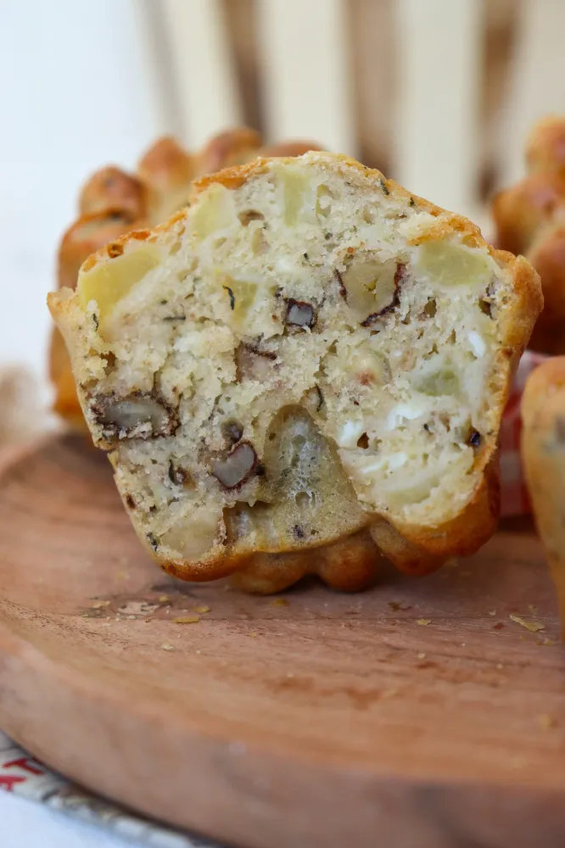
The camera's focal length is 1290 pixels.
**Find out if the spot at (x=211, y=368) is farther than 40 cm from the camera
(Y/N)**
N.

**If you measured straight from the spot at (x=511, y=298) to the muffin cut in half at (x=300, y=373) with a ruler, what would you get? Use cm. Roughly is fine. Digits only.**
3

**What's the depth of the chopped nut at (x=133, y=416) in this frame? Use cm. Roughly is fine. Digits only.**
18

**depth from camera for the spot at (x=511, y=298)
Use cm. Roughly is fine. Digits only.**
17

